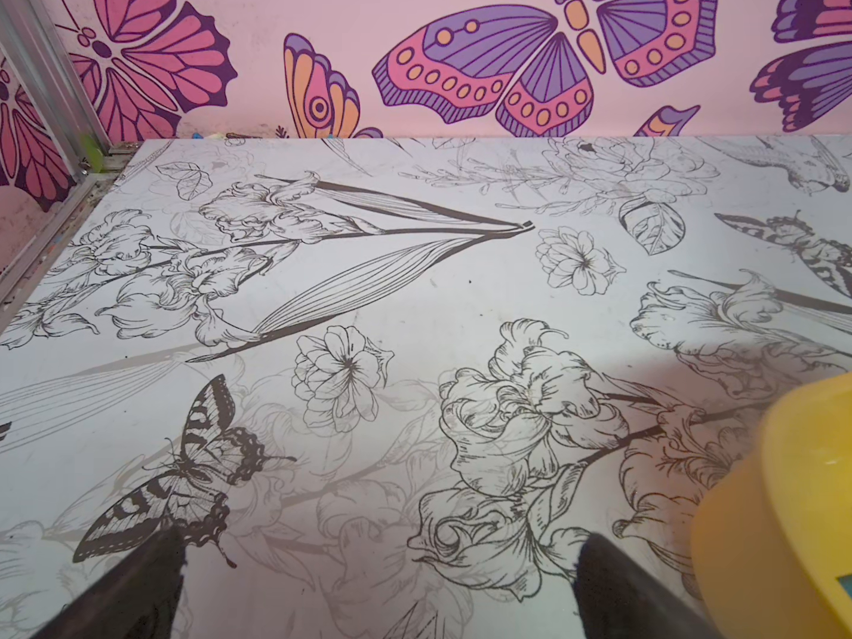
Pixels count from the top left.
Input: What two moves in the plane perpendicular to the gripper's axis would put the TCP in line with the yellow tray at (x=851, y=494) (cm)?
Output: It's 20.2 cm right and 5.1 cm down in the gripper's frame.
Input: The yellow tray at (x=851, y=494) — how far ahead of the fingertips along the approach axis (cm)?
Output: 6.3 cm ahead.
